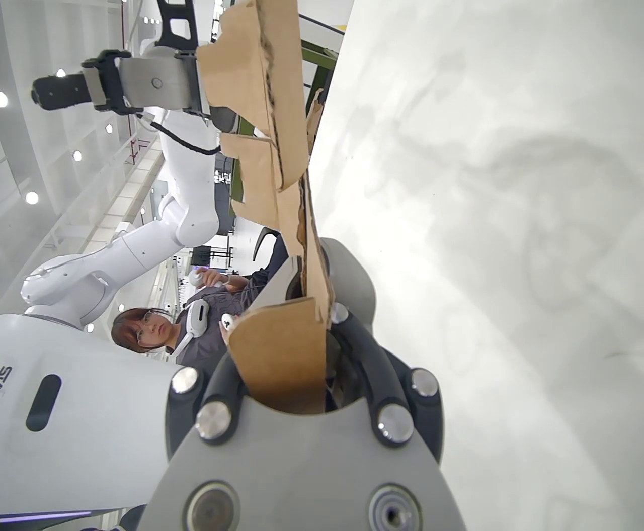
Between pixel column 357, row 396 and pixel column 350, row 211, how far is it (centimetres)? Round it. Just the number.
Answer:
40
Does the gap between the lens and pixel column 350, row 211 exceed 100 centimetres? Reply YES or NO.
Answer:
NO.
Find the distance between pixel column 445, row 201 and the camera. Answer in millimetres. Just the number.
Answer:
259
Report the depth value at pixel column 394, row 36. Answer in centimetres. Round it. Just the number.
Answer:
34
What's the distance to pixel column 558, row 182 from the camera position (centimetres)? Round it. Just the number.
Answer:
16
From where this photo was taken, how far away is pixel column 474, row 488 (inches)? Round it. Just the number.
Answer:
8
